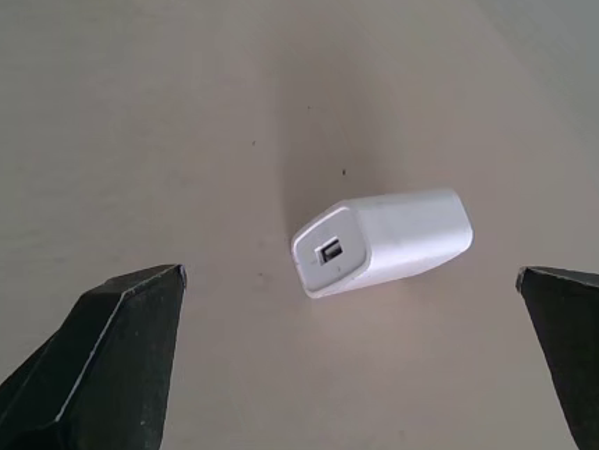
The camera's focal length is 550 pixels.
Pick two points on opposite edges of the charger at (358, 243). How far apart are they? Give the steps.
Physical span: about 6.3 cm
Opposite edges: (292, 259), (469, 217)
Apparent span = sqrt((469 - 292)^2 + (259 - 217)^2) = 182 px
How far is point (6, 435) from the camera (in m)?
0.058
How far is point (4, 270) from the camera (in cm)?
14.5
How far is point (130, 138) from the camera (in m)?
0.182
